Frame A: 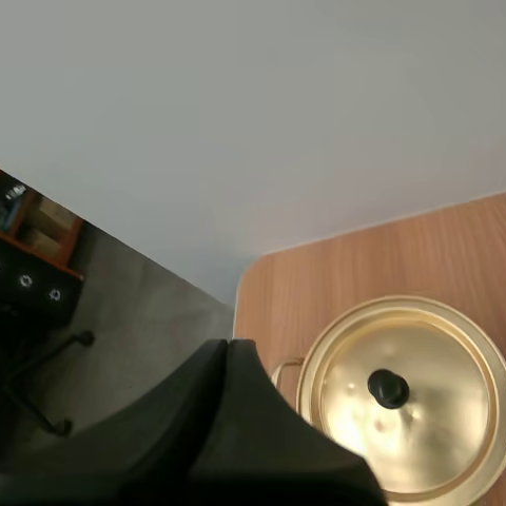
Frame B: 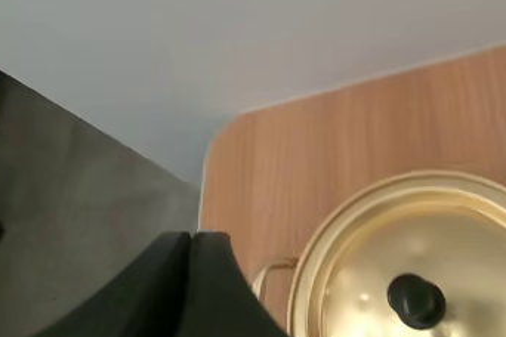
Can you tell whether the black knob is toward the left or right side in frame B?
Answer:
Right.
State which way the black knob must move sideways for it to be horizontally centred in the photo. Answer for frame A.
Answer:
Left.
